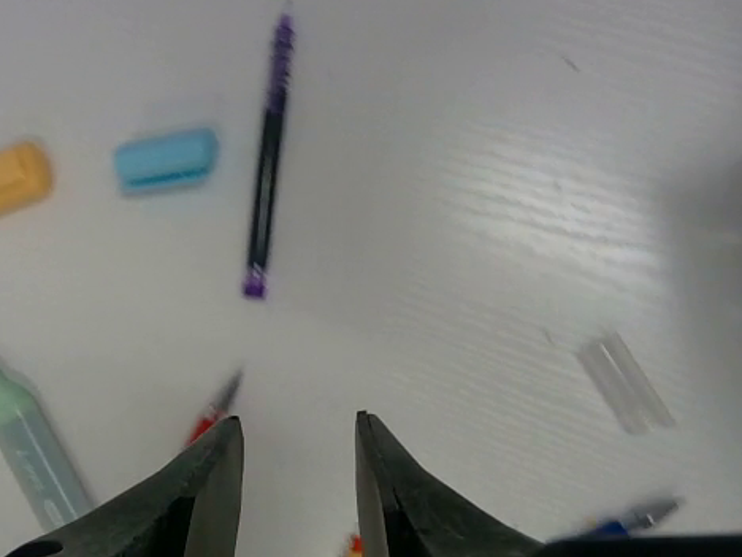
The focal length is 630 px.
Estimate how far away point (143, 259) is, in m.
0.27
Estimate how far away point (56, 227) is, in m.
0.28
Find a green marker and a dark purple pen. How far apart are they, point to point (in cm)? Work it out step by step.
Green marker: pixel (40, 464), depth ≈ 27.4 cm
Dark purple pen: pixel (256, 288), depth ≈ 25.7 cm
Gap in the image plane ≈ 12.3 cm
Depth gap = 27.4 − 25.7 = 1.7 cm
Total distance = √(gap in the image plane² + depth gap²) = √(12.3² + 1.7²) = 12.4 cm
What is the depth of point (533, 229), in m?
0.24
